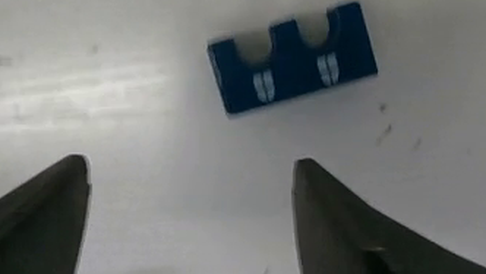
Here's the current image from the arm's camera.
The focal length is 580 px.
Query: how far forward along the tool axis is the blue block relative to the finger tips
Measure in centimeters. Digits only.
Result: 6.8
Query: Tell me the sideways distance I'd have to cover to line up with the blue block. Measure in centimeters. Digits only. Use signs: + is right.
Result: 3.6
